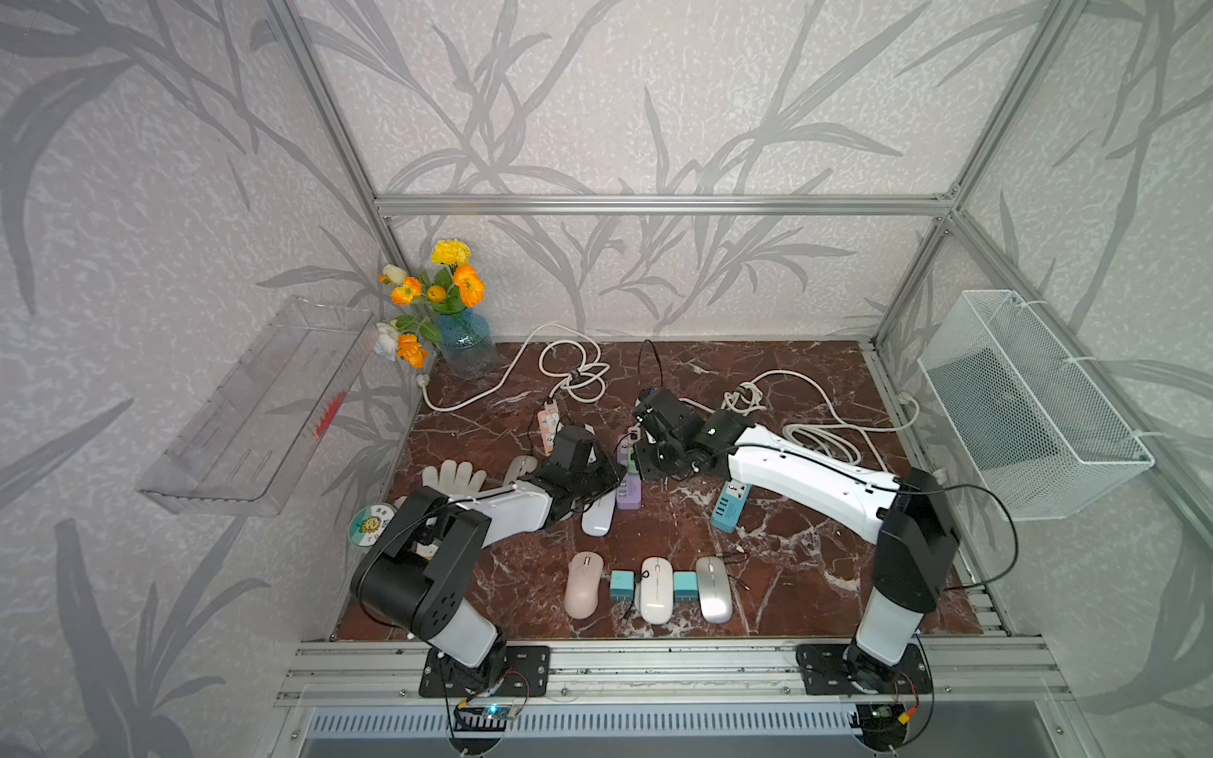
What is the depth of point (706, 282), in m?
1.145
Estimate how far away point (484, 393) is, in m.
1.123
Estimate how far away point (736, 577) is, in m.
0.848
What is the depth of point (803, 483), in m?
0.514
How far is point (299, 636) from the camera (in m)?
0.781
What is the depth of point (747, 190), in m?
0.965
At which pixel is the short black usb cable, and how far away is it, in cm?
(738, 547), 88.4 cm
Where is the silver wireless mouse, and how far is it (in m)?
(713, 578), 0.827 m
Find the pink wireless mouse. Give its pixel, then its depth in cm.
(585, 569), 82.8 cm
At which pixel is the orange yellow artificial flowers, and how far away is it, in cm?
(453, 285), 80.8 cm
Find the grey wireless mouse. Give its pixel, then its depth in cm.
(520, 463), 97.5 cm
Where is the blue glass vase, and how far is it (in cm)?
(469, 351), 108.5 cm
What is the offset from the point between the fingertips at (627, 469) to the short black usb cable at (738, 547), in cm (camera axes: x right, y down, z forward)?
21.3, 14.0, -4.6
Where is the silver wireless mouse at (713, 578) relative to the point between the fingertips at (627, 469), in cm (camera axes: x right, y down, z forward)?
15.6, 17.3, -10.3
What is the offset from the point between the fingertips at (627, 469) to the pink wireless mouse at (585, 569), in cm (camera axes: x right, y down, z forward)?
-7.2, 15.8, -10.2
